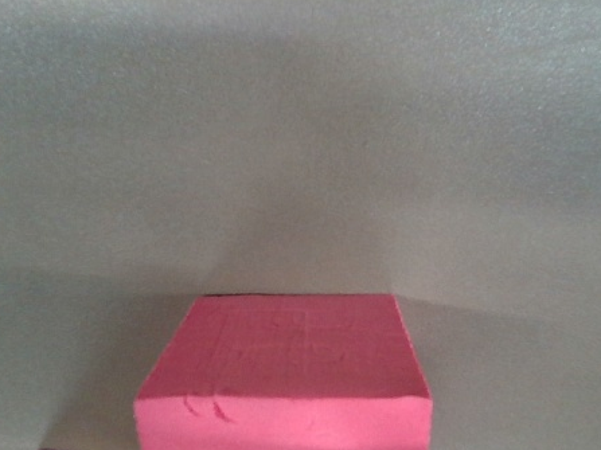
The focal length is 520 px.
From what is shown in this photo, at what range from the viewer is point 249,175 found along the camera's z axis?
0.499 ft

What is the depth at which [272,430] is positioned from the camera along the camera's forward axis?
0.106 m

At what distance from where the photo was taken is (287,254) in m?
0.159

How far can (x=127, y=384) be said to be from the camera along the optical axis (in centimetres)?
17.7

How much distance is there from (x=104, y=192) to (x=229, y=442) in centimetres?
8.6

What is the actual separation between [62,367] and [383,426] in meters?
0.120

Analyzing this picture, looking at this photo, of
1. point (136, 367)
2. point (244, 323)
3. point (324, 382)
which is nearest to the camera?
point (324, 382)

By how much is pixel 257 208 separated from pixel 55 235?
63 millimetres

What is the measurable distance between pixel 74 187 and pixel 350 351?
0.094 meters

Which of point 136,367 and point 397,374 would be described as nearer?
point 397,374

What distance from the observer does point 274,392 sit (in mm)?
106

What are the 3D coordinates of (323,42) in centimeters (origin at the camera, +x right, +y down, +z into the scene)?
(0.6, -4.8, 14.0)

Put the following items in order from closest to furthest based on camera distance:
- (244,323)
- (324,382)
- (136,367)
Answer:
1. (324,382)
2. (244,323)
3. (136,367)

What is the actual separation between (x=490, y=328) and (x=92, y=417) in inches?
5.48

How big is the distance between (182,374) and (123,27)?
3.63 inches

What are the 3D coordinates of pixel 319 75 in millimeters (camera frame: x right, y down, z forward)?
(5, -40, 143)

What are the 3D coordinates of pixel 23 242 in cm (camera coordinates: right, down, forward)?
(-8.5, 0.6, 16.3)

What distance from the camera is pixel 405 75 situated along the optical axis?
0.141 m

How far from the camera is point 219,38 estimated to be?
0.465 ft

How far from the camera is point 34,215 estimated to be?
0.526 ft

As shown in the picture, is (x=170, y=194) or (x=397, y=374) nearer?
(x=397, y=374)

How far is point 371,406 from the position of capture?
0.104m

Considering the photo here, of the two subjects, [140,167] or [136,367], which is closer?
[140,167]
